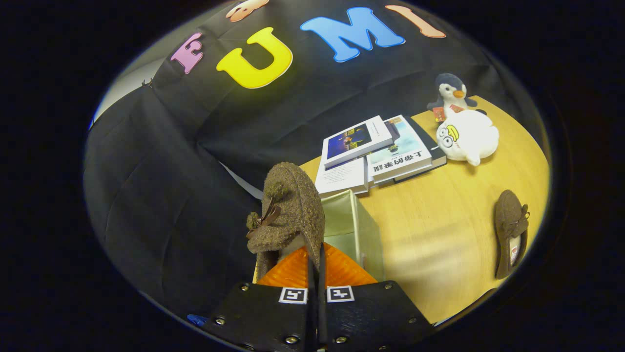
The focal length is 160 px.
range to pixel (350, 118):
664 millimeters.
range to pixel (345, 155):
459 millimeters.
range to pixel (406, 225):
322 millimeters.
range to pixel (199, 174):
760 millimeters.
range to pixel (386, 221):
360 millimeters.
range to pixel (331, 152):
511 millimeters.
